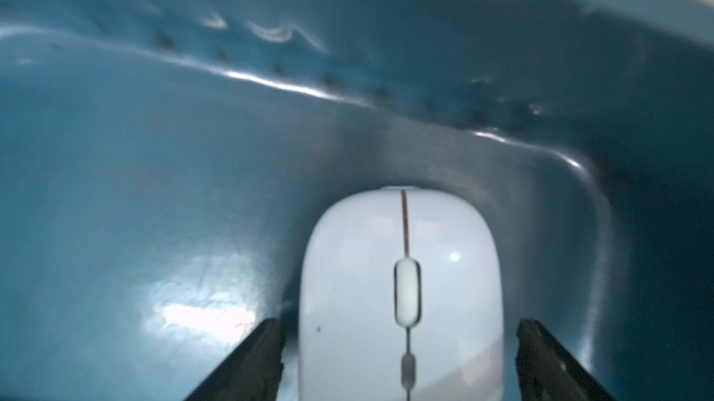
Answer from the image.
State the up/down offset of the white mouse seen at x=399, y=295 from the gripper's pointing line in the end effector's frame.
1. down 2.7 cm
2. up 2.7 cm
2
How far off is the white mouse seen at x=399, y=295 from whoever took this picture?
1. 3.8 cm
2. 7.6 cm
2
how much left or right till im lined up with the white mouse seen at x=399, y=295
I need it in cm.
Left 0.1 cm
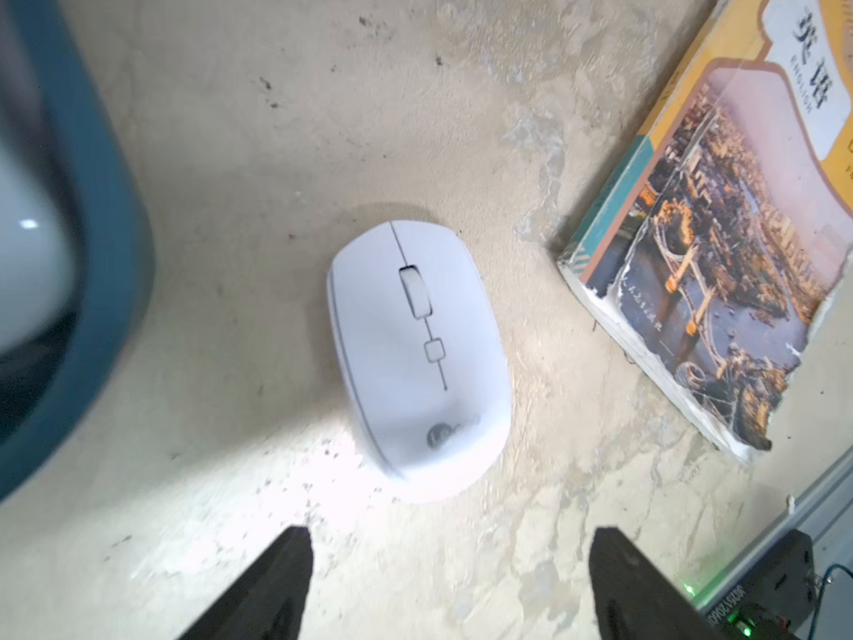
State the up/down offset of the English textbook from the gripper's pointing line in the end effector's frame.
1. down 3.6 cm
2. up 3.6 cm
2
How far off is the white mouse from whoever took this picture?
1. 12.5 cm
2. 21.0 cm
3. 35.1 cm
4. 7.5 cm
1
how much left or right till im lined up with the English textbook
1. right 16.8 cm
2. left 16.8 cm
1
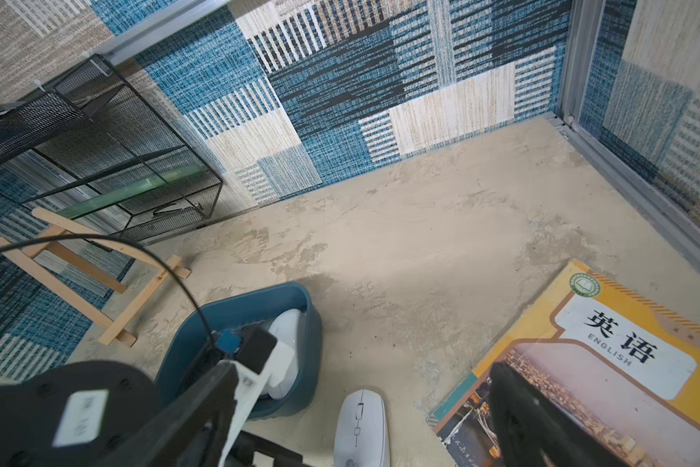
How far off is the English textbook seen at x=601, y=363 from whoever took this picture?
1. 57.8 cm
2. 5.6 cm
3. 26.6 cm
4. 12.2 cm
3
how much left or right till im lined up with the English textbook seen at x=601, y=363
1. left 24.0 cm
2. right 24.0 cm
2
